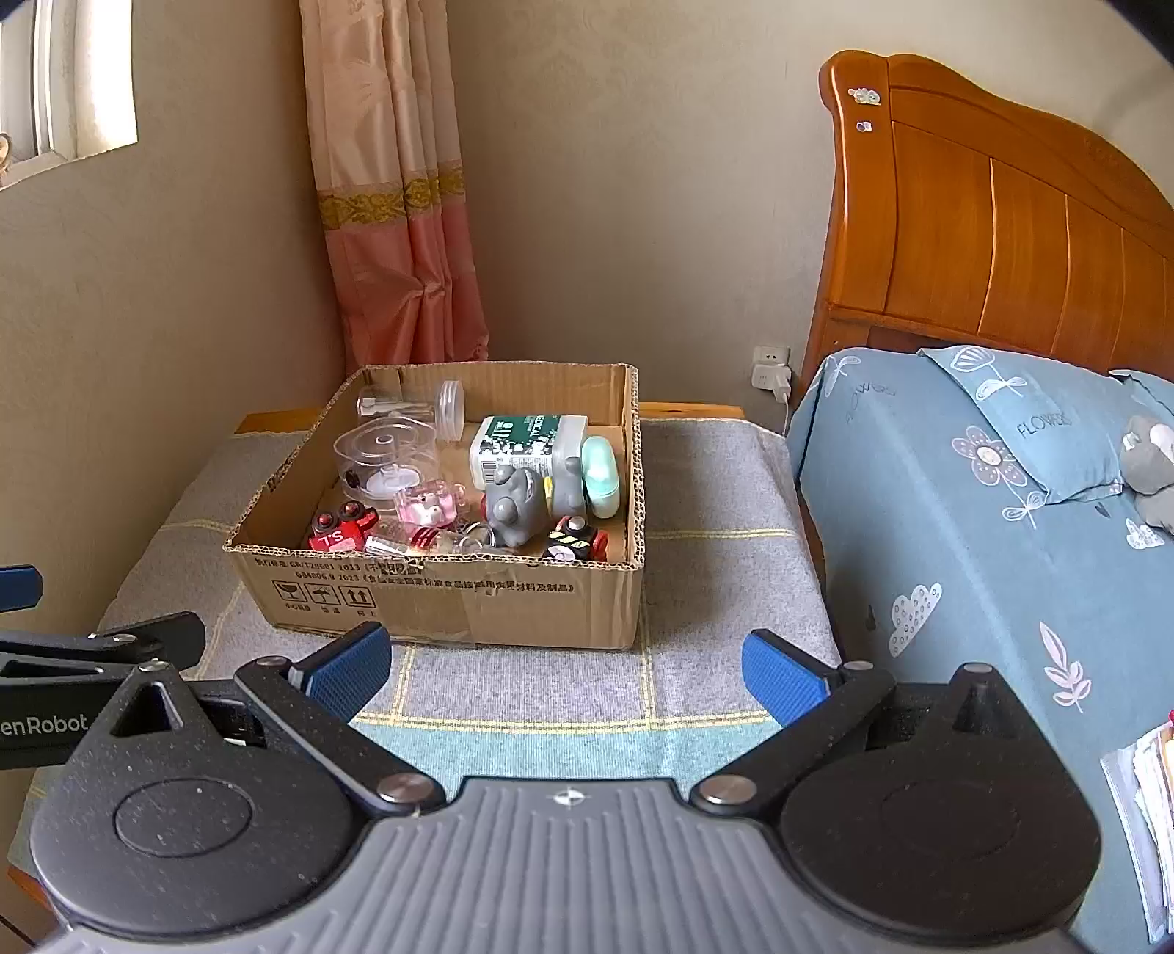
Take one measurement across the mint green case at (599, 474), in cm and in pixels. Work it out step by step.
True size ≈ 6.0 cm
Opposite edges: (593, 435), (607, 519)
Apparent size = √((607 - 593)² + (519 - 435)²) = 85 px
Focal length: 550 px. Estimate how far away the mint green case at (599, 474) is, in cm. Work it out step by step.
Distance = focal length · true size / apparent size = 550 · 6.0 / 85 = 38.8 cm
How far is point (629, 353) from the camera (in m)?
1.194
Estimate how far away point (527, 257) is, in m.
1.063
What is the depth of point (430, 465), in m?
0.419
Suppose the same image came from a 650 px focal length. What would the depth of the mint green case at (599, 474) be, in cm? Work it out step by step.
Distance = focal length · true size / apparent size = 650 · 6.0 / 85 = 45.9 cm
